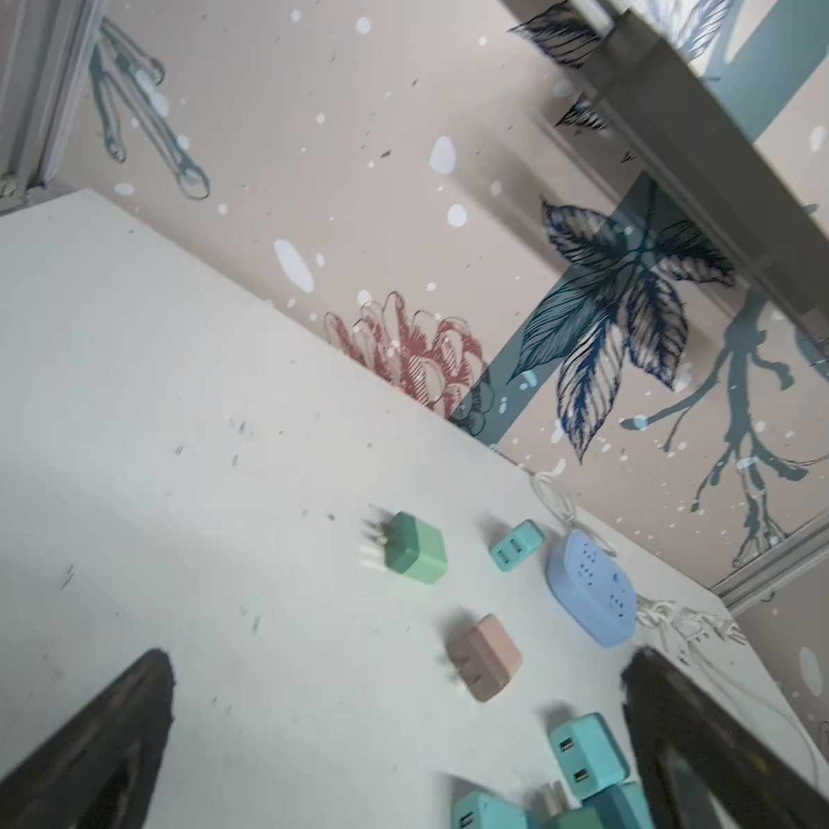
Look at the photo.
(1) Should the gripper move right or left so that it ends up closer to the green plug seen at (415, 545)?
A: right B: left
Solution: A
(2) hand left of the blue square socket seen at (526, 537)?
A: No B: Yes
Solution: B
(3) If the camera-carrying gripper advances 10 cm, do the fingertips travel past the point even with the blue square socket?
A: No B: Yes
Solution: A
